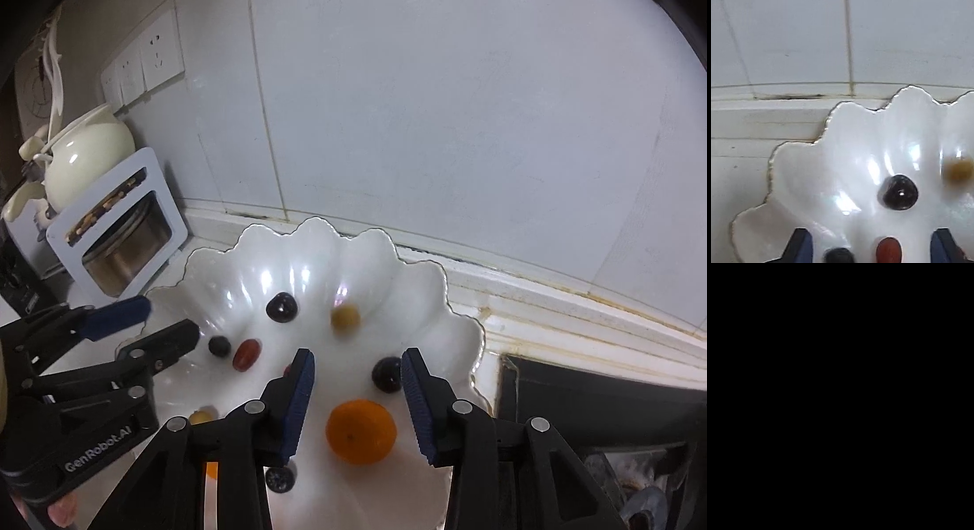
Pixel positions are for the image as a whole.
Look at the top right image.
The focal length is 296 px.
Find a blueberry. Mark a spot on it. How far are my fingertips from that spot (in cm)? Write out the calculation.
Where the fingertips would meet: pixel (870, 236), depth ≈ 13.1 cm
Blueberry: pixel (839, 261), depth ≈ 20.7 cm
Ahead = object depth − fingertip depth = 20.7 − 13.1 = 7.6 cm
Right of the fingertips ≈ -2.2 cm
Down from the fingertips ≈ 4.0 cm
Straight-line distance = √(ahead² + right² + down²) = √(7.6² + (-2.2)² + 4.0²) = 8.9 cm
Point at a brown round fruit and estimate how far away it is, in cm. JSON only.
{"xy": [959, 169], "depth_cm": 25.9}
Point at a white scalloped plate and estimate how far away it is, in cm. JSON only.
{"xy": [913, 96], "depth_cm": 25.0}
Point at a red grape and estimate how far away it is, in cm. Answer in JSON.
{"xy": [888, 258], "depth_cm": 20.3}
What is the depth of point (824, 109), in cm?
28.3
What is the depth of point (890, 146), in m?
0.249
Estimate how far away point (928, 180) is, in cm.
25.6
